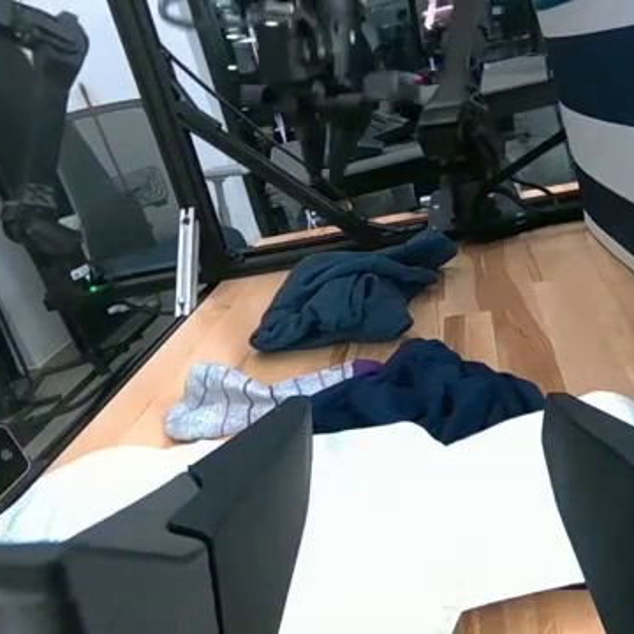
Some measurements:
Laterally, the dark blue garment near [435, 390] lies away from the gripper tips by 2 centimeters right.
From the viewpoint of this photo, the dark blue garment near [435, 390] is 33 centimeters away.
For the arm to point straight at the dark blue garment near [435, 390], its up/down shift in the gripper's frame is 10 centimeters down.
